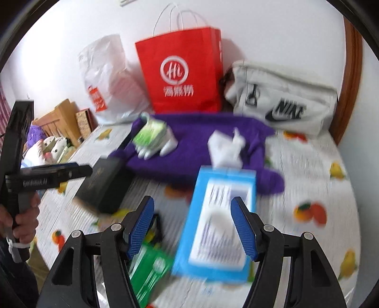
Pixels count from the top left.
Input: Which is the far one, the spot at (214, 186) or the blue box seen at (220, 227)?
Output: the spot at (214, 186)
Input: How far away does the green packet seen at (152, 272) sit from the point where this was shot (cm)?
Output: 15 cm
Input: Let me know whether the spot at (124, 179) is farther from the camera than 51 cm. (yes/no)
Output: no
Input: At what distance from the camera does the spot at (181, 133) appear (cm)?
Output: 39 cm
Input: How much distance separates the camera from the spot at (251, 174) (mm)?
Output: 208 mm
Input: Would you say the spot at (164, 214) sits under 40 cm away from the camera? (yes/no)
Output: yes
